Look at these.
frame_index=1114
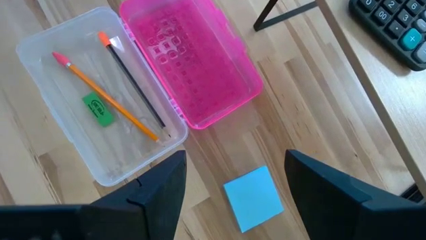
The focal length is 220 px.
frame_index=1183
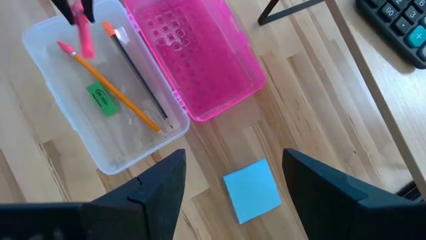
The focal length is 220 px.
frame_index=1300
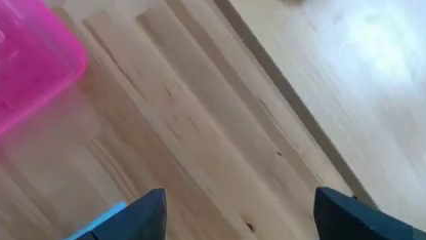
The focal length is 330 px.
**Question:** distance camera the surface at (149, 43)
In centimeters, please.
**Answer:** 34.6 cm

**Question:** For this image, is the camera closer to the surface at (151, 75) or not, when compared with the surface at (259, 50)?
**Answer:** no

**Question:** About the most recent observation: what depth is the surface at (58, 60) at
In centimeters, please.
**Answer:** 29.9 cm

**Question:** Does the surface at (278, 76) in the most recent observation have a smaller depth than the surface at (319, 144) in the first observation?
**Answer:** yes

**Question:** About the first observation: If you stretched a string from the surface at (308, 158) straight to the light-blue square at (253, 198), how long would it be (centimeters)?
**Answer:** 27.2 cm

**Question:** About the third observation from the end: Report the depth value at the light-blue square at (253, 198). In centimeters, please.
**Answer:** 34.2 cm

